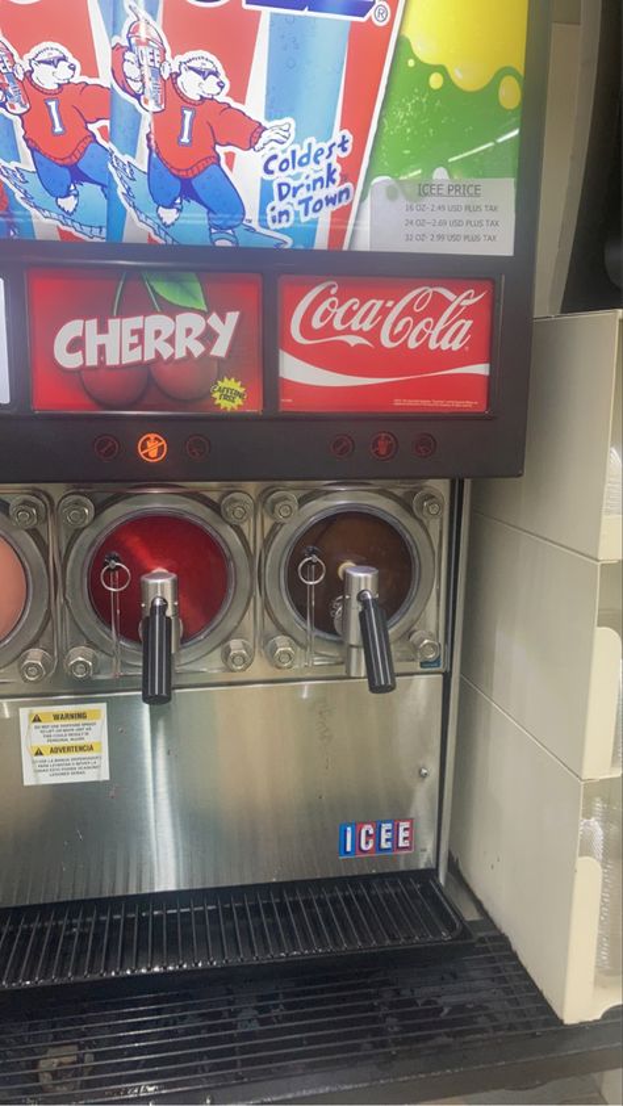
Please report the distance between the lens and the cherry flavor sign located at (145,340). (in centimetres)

Around 115.9 cm.

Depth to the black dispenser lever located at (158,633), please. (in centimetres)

Around 119.9 cm.

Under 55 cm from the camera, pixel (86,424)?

No.

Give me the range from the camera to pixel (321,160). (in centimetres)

Around 119.3 cm.

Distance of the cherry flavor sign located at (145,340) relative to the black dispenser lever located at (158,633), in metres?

Around 0.267 m.

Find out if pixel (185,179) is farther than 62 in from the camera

No.

